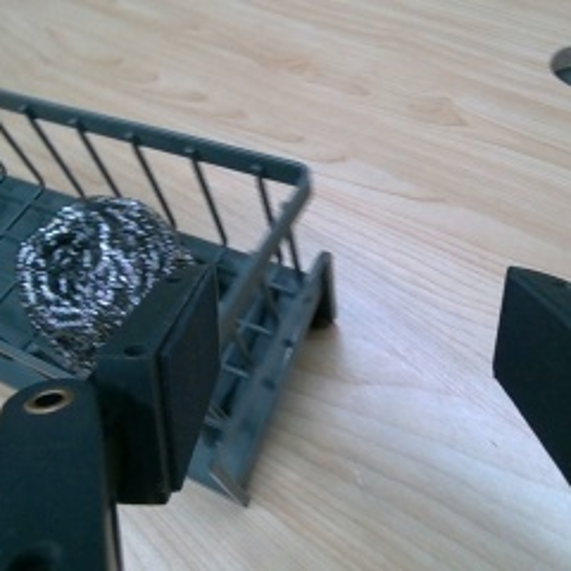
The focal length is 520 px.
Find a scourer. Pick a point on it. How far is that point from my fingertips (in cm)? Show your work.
Where the fingertips would meet: pixel (356, 315), depth: about 11.2 cm
Scourer: pixel (91, 270), depth: about 16.2 cm
Ahead = object depth - fingertip depth = 16.2 - 11.2 = 5.0 cm
Right of the fingertips: about -7.9 cm
Down from the fingertips: about -1.1 cm
Straight-line distance = sqrt(ahead^2 + right^2 + down^2) = sqrt(5.0^2 + (-7.9)^2 + (-1.1)^2) = 9.4 cm
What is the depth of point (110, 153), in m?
0.333
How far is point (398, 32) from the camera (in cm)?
37.2
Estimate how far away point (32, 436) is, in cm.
6.0
